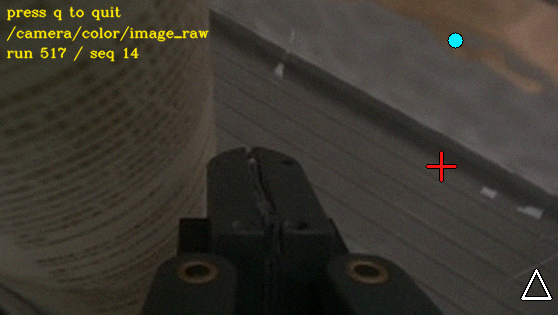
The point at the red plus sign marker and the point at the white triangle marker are 5.1 cm apart.
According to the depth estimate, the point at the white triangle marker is 18.8 cm from the camera.
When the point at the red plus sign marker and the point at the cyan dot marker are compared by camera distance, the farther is the point at the red plus sign marker.
